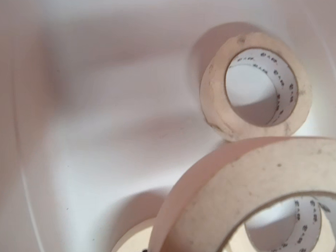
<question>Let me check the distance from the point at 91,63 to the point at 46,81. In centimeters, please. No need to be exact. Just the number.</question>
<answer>5</answer>
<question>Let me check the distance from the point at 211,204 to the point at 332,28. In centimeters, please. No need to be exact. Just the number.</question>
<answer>27</answer>
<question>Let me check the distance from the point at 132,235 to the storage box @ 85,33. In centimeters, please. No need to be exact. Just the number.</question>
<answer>20</answer>
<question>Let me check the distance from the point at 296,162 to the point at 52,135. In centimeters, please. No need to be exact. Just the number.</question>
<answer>23</answer>
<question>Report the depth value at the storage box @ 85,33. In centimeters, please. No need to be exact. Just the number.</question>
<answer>27</answer>
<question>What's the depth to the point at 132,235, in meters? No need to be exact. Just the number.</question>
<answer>0.21</answer>
